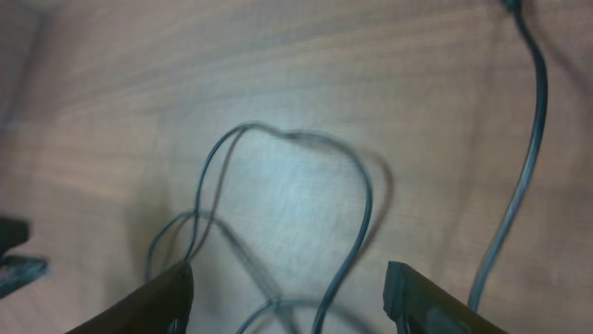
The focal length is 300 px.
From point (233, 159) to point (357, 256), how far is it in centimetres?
12.3

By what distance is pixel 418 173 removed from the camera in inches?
6.29

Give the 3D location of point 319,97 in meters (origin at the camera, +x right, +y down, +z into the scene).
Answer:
(0.018, -0.047, 0.207)

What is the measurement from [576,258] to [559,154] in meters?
0.043

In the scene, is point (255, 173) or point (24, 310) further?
point (24, 310)

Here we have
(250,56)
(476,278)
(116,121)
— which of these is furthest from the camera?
(116,121)

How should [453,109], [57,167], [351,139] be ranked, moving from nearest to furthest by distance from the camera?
[453,109] < [351,139] < [57,167]

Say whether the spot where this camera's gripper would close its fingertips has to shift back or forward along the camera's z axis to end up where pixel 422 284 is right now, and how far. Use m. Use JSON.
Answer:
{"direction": "back", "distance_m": 0.019}

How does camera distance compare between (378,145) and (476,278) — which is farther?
(378,145)

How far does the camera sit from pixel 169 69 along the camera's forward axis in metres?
0.326

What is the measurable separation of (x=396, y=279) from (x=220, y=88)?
227 mm

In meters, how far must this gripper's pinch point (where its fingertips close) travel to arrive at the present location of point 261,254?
0.113

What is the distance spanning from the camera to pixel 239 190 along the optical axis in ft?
0.748

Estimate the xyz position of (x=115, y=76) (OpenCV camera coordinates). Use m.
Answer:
(-0.239, -0.120, 0.399)

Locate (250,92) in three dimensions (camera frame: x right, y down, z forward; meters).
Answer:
(-0.035, -0.060, 0.245)

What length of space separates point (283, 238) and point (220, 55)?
18.3 cm

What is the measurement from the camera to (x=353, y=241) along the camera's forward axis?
0.560 feet

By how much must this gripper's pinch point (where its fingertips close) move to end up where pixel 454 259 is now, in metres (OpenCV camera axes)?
(0.077, 0.009, 0.047)

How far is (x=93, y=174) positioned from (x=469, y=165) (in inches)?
15.83

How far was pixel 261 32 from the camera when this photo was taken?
0.837 ft

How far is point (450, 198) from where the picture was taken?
0.488 feet

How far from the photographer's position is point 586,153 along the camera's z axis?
0.125 metres

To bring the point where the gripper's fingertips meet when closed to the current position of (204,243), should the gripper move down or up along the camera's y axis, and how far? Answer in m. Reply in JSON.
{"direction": "down", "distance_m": 0.026}

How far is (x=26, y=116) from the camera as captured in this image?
1.925ft

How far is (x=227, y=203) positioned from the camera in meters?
0.232

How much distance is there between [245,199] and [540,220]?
0.171 meters

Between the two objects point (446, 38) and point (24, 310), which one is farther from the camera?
point (24, 310)
